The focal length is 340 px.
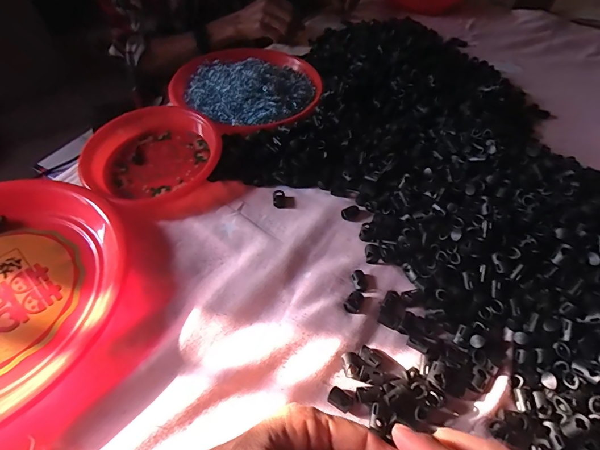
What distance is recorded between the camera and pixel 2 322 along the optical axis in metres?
0.293

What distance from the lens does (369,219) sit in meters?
0.384

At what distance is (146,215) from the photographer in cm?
36.6

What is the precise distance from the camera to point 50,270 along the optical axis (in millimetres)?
327

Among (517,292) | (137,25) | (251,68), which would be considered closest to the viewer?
(517,292)

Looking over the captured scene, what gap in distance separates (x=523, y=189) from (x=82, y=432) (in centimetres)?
44.9

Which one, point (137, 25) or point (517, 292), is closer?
point (517, 292)

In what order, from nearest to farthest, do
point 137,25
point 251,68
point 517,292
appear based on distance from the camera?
point 517,292 < point 251,68 < point 137,25

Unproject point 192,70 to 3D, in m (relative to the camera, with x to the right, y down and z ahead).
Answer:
(-0.171, -0.246, 0.539)

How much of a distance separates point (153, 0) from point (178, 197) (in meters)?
0.473

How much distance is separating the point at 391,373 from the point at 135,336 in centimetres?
22.3

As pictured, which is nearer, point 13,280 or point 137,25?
point 13,280

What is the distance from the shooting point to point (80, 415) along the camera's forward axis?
25.9 cm

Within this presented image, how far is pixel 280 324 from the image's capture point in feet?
1.007

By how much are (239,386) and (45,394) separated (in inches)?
5.54

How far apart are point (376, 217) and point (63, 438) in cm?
33.7

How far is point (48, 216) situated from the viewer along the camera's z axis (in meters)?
0.365

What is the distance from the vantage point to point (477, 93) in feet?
1.556

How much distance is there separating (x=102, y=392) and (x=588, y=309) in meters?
0.404

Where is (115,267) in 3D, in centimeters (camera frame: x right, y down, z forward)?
(-17.3, 4.0, 31.6)

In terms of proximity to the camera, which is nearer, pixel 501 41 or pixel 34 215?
pixel 34 215

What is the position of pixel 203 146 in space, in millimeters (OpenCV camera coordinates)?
(-126, -102, 444)

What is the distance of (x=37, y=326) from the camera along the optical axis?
11.56 inches
